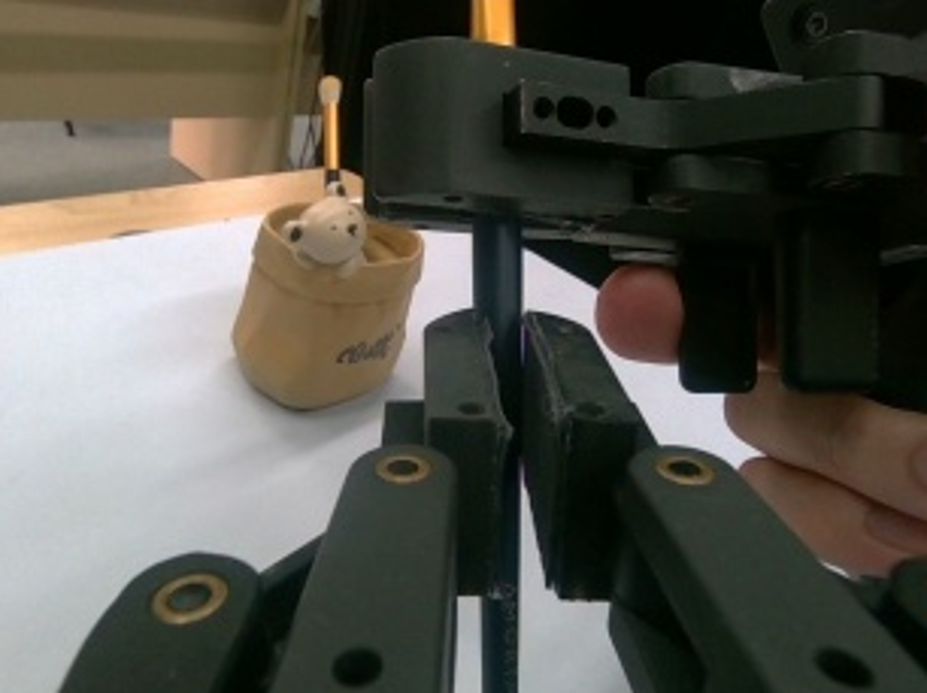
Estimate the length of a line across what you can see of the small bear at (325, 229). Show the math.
True size ≈ 2.9 cm
Opposite edges: (309, 210), (356, 265)
Size in pixels = √((356 - 309)² + (265 - 210)²) = 72 px
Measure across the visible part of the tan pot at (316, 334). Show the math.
True size ≈ 7.5 cm
Opposite edges: (246, 291), (405, 331)
Size in pixels = √((405 - 246)² + (331 - 291)²) = 164 px
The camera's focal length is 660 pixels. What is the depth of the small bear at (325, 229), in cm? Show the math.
Distance from the camera = focal length · true size / size in pixels = 660 · 2.9 / 72 = 26.6 cm
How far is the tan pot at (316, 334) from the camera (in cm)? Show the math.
Distance from the camera = focal length · true size / size in pixels = 660 · 7.5 / 164 = 30.2 cm
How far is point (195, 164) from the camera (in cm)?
213.3
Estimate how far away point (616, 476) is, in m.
0.079
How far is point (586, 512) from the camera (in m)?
0.081
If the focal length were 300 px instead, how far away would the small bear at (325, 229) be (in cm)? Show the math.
Distance from the camera = focal length · true size / size in pixels = 300 · 2.9 / 72 = 12.1 cm
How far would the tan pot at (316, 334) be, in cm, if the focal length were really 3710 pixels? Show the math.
Distance from the camera = focal length · true size / size in pixels = 3710 · 7.5 / 164 = 169.7 cm
